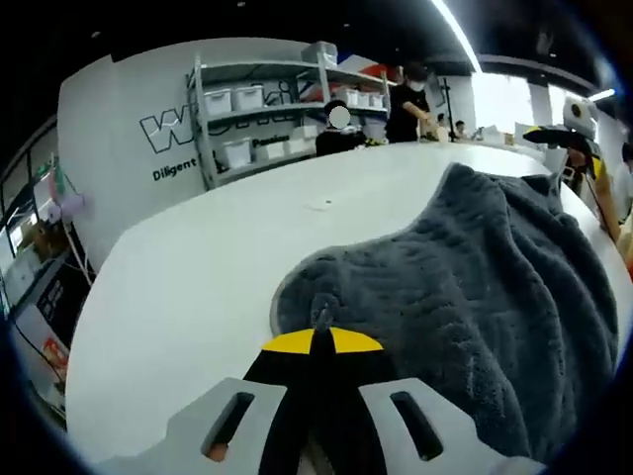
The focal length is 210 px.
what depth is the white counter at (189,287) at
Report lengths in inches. 7.5 in, roughly.
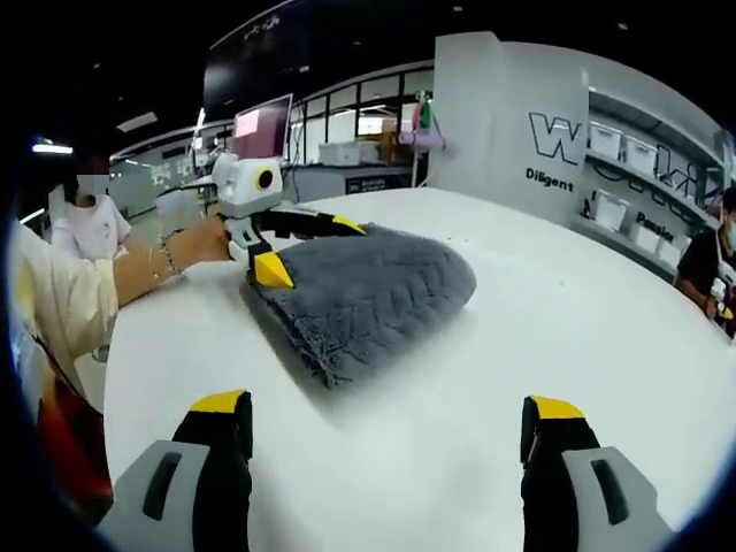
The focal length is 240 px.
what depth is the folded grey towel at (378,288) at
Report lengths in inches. 7.3 in, roughly.
